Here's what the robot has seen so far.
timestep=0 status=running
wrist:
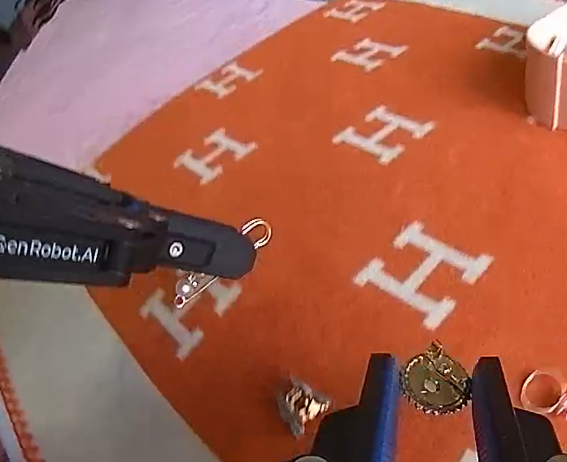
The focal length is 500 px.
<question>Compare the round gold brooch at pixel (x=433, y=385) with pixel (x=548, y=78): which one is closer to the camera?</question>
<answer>The round gold brooch at pixel (x=433, y=385)</answer>
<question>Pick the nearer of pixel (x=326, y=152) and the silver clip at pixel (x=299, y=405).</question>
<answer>The silver clip at pixel (x=299, y=405)</answer>
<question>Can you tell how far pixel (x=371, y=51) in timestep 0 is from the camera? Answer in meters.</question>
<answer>0.373 meters</answer>
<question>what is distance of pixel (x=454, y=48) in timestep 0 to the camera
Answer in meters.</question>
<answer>0.348 meters</answer>
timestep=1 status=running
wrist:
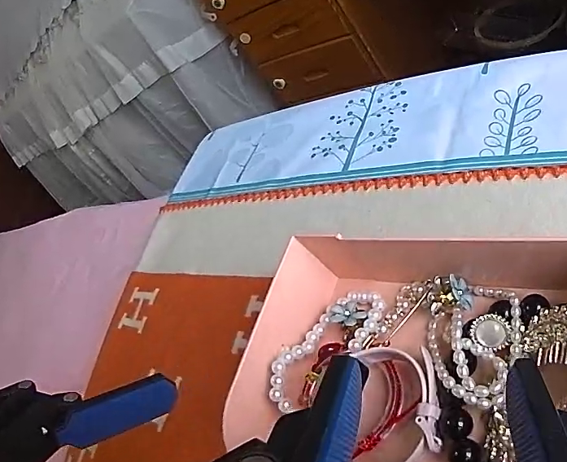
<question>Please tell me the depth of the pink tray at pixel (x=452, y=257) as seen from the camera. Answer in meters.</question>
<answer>0.228 meters</answer>
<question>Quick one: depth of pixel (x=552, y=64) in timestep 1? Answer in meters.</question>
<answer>0.308 meters</answer>
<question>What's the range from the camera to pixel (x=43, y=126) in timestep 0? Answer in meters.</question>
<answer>0.844 meters</answer>
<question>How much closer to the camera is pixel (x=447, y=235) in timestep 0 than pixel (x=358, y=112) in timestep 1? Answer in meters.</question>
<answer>0.190 meters</answer>
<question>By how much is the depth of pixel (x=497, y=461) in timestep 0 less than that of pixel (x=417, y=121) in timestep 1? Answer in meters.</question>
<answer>0.284 meters</answer>
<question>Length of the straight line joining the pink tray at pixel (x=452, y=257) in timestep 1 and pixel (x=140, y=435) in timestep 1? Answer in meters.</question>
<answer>0.271 meters</answer>
